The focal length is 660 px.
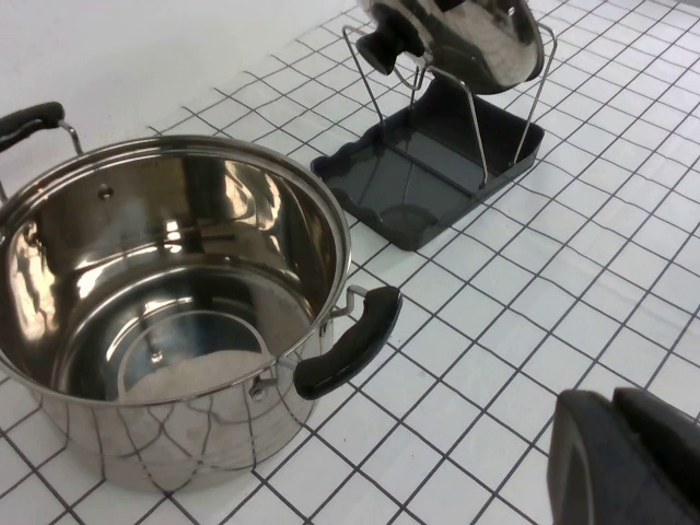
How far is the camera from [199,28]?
28.78 inches

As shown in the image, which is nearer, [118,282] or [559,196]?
[118,282]

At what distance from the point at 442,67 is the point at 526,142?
0.204 meters

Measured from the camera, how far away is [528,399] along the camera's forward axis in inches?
20.05

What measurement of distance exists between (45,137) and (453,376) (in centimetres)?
44.7

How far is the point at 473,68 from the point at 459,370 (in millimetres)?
239

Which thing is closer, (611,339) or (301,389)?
(301,389)

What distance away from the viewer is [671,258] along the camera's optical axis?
62.2 cm

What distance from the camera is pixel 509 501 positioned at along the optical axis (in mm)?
453

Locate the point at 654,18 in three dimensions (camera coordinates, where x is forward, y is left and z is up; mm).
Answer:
(953, -442, 364)

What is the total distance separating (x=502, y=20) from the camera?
1.655ft

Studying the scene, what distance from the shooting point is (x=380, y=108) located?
0.776 meters

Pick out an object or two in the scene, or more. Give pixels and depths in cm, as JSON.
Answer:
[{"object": "lid", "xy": [470, 33], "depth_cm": 50.3}, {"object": "rods", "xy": [476, 121], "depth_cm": 67.1}, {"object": "tray", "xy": [416, 164], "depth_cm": 70.3}]

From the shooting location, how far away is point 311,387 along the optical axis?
327mm

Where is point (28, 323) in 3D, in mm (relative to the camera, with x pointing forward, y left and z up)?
(450, 214, -35)

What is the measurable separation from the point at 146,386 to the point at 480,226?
340mm

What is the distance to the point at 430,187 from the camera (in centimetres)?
67.9
